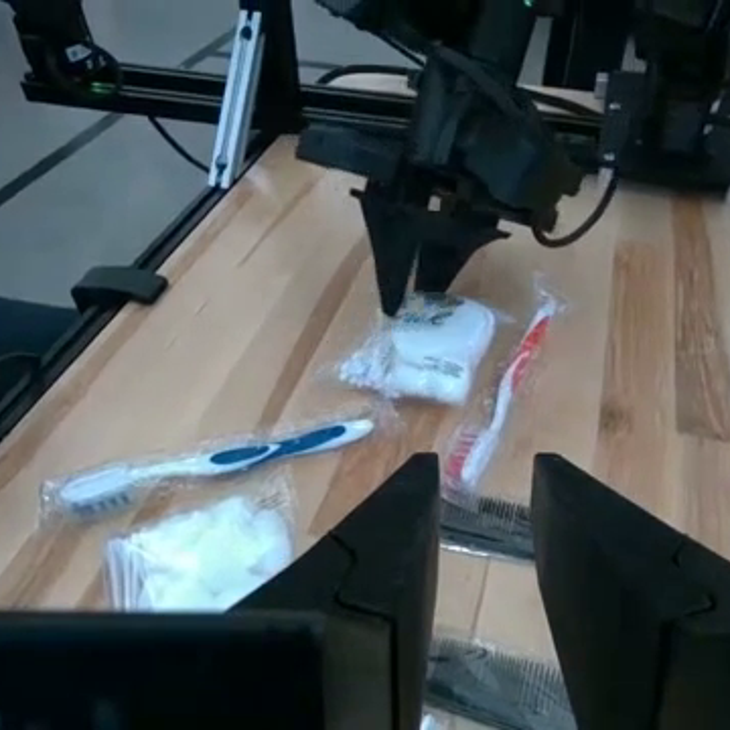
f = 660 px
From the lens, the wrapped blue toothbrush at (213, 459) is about 34.3 cm away.
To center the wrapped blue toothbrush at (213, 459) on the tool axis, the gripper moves 12.1 cm to the left and 11.0 cm down.
